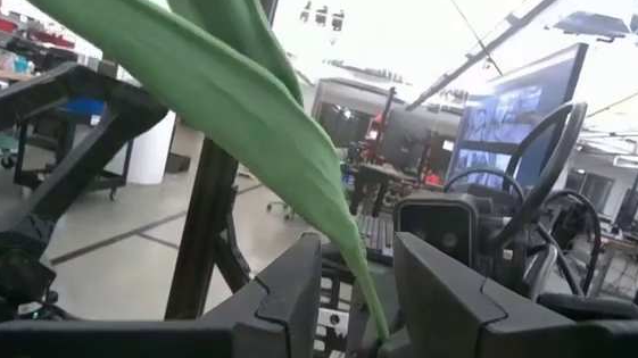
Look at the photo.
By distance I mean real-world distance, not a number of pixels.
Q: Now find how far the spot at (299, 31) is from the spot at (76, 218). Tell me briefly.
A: 3.27 m
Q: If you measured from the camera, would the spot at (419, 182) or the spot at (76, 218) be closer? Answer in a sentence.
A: The spot at (76, 218) sits closer.
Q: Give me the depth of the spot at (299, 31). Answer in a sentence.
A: It's about 4.68 m away.
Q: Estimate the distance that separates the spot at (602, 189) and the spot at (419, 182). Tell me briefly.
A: roughly 2.25 m
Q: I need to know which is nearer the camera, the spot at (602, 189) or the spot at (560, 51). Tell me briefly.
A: the spot at (560, 51)
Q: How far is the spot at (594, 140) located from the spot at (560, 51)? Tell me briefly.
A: 4.25 m or so.
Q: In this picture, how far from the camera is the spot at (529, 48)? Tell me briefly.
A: 3.62 m from the camera.
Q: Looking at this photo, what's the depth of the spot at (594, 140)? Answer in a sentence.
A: Its depth is about 4.13 m.
